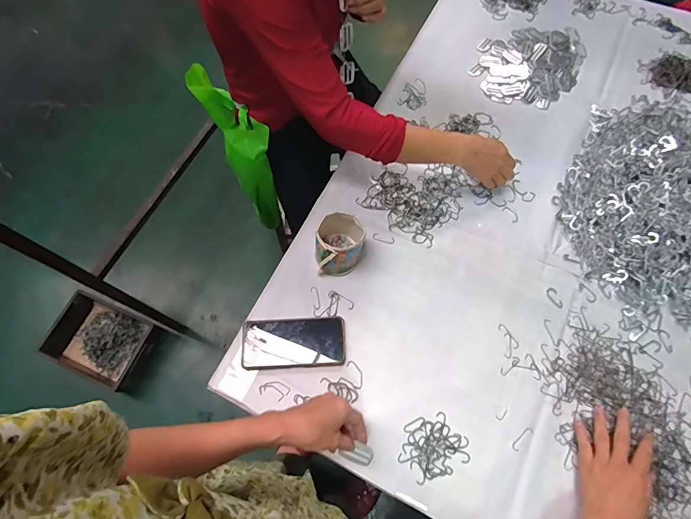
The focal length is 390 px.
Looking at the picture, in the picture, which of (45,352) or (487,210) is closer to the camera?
(487,210)

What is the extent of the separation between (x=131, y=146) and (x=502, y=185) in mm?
1758

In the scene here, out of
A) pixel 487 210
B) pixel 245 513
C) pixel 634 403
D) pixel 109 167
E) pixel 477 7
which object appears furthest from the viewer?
pixel 109 167

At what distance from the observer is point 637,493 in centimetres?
50.4

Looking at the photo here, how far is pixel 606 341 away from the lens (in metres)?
0.635

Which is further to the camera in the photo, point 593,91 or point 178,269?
point 178,269

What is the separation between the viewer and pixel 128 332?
4.709 ft

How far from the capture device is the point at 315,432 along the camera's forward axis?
1.481 ft

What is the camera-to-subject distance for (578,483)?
544mm

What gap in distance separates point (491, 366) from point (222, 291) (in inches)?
48.76

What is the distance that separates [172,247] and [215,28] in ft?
3.298

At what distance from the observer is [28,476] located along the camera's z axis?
0.719 ft

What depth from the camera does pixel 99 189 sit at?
1787 millimetres

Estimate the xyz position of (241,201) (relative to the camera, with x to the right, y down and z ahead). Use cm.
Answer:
(-42.8, -23.8, 158.9)

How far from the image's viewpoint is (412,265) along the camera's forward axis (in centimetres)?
70.0

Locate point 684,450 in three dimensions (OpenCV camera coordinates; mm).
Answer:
(502, 282, 570)

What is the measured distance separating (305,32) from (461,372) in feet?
1.868

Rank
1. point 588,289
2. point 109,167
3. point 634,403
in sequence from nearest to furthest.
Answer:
point 634,403 < point 588,289 < point 109,167

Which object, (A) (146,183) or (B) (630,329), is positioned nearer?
(B) (630,329)

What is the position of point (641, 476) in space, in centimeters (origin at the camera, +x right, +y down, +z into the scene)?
(40.0, 29.3, 52.2)

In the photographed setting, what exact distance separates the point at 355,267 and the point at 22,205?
1708 millimetres

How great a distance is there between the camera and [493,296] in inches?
26.39

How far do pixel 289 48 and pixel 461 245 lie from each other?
43.7 cm
